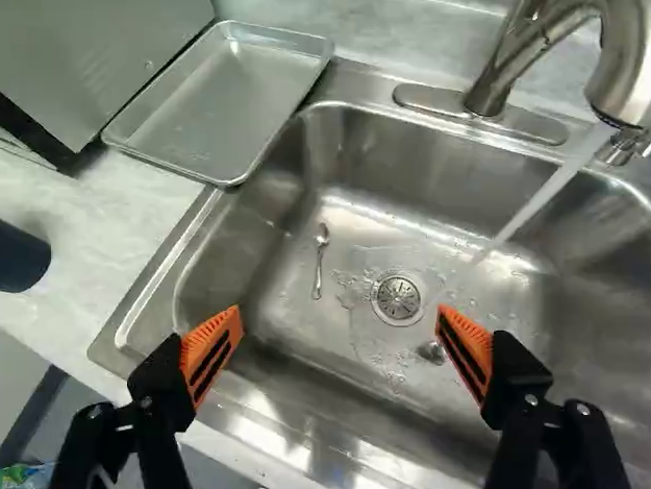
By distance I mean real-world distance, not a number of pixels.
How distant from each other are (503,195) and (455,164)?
9.8 centimetres

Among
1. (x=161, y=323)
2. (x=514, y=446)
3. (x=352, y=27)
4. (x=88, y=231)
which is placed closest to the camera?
(x=514, y=446)

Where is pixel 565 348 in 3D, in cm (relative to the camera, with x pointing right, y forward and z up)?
(37.7, 36.2, -16.4)

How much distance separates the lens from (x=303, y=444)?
0.225 m

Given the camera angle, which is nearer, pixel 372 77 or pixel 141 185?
pixel 141 185

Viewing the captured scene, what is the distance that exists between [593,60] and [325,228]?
48.5 cm

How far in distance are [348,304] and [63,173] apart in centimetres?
49.3

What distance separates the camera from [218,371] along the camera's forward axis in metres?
0.151

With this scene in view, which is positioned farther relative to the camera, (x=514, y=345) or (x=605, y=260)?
(x=605, y=260)

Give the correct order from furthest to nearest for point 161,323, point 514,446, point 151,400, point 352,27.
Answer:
point 352,27
point 161,323
point 151,400
point 514,446

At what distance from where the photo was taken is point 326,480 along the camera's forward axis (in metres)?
0.212

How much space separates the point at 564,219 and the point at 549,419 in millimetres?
425

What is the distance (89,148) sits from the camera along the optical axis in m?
0.390

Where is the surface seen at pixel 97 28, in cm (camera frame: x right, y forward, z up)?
(-28.0, 31.3, 26.5)

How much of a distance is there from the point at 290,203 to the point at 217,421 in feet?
1.104

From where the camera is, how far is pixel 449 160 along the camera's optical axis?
0.403m

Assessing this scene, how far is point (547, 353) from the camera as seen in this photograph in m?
0.385

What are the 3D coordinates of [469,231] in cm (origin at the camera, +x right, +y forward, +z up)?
(28.7, 48.6, 2.4)

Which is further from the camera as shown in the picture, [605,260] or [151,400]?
[605,260]

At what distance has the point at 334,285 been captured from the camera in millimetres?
498

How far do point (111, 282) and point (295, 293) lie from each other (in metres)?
0.276

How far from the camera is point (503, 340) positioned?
0.394ft

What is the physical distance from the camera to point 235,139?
14.79 inches
